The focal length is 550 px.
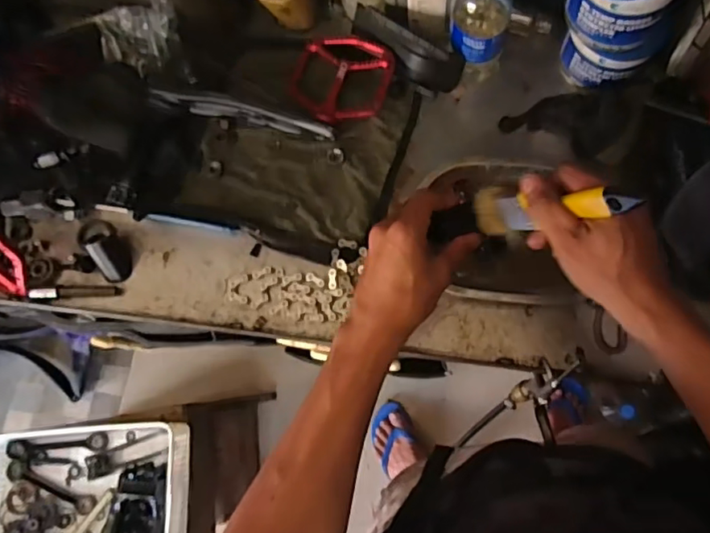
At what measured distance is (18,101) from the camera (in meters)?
0.62

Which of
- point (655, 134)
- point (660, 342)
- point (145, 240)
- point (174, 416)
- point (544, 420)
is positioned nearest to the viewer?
point (660, 342)

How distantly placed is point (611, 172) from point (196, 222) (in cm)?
44.7

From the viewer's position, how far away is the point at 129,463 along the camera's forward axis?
1053 millimetres

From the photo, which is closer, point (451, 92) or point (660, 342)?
point (660, 342)

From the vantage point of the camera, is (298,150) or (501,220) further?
(298,150)

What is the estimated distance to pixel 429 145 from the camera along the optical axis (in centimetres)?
62.9

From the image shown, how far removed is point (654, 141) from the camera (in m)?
0.53

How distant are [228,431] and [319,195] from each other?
770 mm

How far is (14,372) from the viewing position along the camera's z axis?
157.8 cm

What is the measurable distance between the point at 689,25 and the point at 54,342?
154.9 centimetres

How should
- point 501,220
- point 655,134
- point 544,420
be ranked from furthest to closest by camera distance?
point 544,420, point 655,134, point 501,220

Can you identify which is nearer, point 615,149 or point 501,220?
point 501,220

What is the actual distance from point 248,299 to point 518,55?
1.373ft

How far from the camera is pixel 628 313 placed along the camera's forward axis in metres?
0.38

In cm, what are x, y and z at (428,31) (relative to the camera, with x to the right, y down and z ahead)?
(8.6, -27.2, 61.2)

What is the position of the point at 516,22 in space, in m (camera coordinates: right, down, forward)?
(0.188, -0.285, 0.600)

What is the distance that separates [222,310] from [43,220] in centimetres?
22.7

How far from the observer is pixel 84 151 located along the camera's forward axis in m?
0.66

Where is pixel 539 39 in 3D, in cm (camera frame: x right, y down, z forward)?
(22.7, -27.9, 63.2)

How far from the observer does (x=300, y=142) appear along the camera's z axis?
0.64m

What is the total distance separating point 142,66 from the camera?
675 millimetres

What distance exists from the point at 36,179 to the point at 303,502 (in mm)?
469
